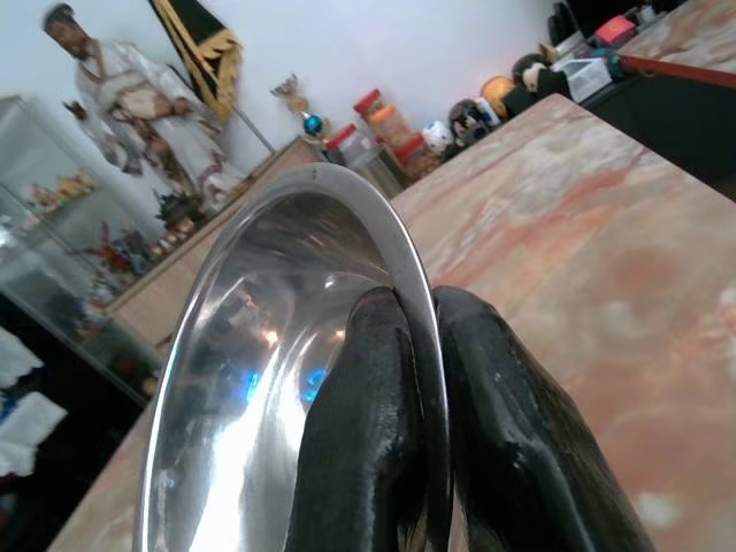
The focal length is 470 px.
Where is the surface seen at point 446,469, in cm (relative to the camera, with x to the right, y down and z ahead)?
(1.2, 2.9, 6.7)

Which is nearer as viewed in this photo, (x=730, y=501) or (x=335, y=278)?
(x=335, y=278)

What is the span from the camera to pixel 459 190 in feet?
2.239

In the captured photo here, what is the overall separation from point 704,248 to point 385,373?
1.054 ft

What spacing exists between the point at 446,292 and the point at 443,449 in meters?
0.029

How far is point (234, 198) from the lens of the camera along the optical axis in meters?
1.098

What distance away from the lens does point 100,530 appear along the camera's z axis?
57.5 centimetres

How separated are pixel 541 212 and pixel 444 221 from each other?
16.7cm

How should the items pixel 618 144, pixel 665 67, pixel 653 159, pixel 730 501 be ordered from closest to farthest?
1. pixel 730 501
2. pixel 653 159
3. pixel 618 144
4. pixel 665 67

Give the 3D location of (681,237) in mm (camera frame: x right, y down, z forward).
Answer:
(218, -23, 320)

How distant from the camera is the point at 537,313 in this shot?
357 millimetres

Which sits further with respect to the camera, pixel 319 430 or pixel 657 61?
pixel 657 61

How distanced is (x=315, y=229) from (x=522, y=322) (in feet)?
0.846

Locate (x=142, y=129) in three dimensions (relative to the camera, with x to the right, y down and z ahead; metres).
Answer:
(-0.651, -0.409, 1.330)

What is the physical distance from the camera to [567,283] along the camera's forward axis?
36.1 centimetres

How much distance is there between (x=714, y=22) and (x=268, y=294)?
0.686m

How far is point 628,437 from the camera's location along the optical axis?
0.777 feet

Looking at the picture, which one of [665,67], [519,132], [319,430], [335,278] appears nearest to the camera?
[319,430]

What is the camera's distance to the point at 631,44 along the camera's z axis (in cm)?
70.4

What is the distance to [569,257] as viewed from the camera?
38.5cm

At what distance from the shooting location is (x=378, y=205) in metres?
0.101

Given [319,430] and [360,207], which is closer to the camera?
[319,430]

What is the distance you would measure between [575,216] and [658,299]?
0.150 metres
